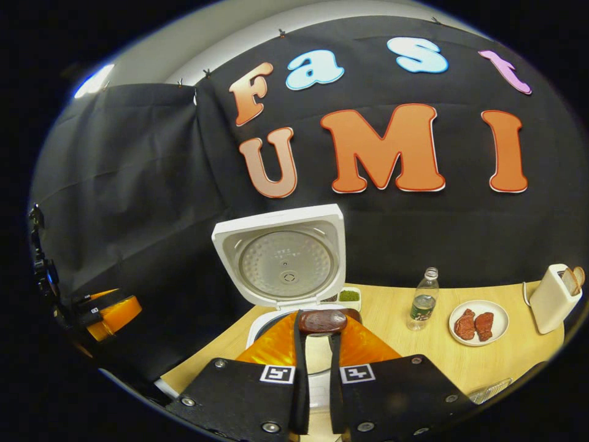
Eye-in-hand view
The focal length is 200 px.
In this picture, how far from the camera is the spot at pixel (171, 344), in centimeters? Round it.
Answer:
The depth is 64 centimeters.
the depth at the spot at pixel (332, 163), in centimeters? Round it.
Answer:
Depth: 64 centimeters.
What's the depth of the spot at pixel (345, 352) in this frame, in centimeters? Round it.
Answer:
8 centimeters, roughly.
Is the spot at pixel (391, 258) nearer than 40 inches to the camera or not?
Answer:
Yes.
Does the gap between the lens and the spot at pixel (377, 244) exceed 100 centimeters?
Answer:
No.
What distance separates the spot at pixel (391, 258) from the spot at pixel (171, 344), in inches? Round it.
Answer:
I'd say 44 inches.
